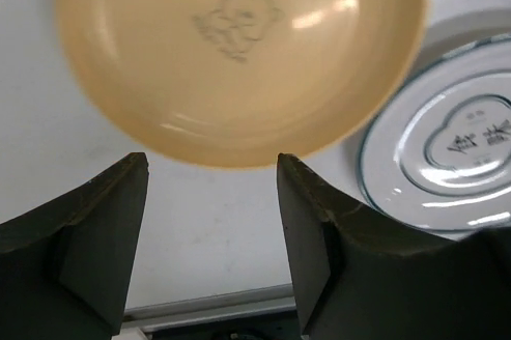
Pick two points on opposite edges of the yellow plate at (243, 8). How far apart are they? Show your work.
True size ≈ 19.2 cm
Opposite edges: (57, 14), (424, 14)
Size in the image = 424 − 57 = 367 px
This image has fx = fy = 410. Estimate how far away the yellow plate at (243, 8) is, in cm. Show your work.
Distance = focal length × true size / size in the image = 410 × 19.2 / 367 = 21.4 cm
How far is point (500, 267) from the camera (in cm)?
3.3
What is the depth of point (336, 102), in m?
0.259
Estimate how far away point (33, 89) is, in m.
0.280
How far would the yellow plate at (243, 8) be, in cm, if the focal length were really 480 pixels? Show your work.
Distance = focal length × true size / size in the image = 480 × 19.2 / 367 = 25.1 cm
